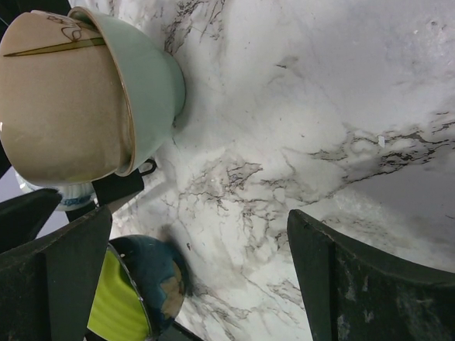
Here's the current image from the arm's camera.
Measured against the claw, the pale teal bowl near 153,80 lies left.
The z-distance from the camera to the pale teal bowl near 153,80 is 20.2 cm.
